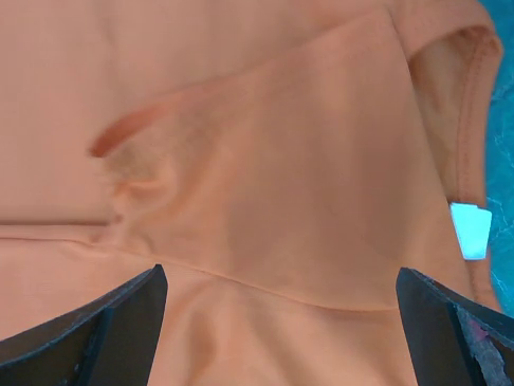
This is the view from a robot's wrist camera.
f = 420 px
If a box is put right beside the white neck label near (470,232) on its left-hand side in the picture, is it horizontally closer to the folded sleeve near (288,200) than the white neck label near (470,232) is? yes
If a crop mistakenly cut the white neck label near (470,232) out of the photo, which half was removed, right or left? right
